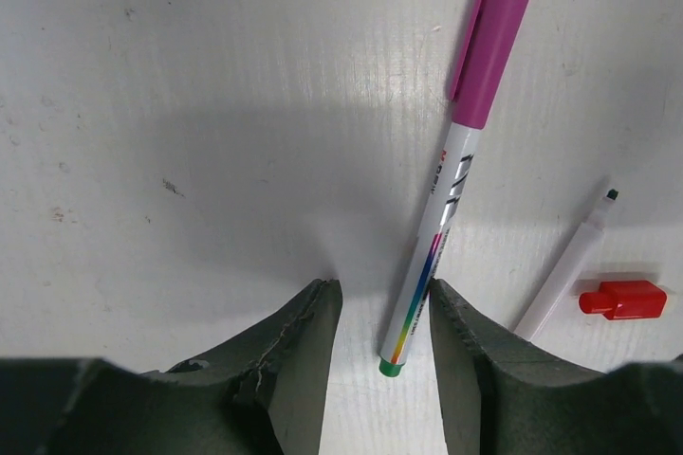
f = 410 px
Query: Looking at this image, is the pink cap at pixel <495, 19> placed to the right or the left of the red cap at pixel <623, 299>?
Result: left
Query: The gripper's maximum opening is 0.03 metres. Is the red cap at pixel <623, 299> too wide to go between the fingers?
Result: no
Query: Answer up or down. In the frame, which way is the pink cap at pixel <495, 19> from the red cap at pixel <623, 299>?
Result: up
